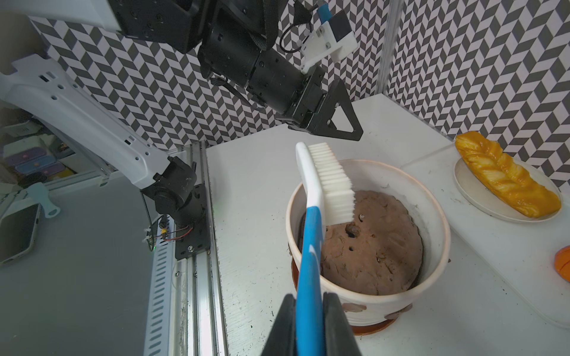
am i right that the spot at pixel (113, 150) is further from camera than the spot at pixel (132, 96)
Write 1 for yes and 0 for no. 0
Could you estimate how much farther the spot at pixel (354, 59) is from the camera than the spot at pixel (461, 313)? Report lengths in cm. roughly 37.4 centimeters
Estimate the true distance between the spot at pixel (132, 96) and the spot at pixel (354, 59). Report lengths in cm. roughly 69.1 centimeters
In this picture, how far from the camera is the spot at pixel (460, 211)? Report lengths in cm. roughly 43.2 centimeters
camera to the spot at pixel (460, 58) distance pls
Report lengths in cm. roughly 51.0 centimeters
How far back from the lens is the spot at pixel (418, 36)? Report lengths in cm. roughly 59.6 centimeters
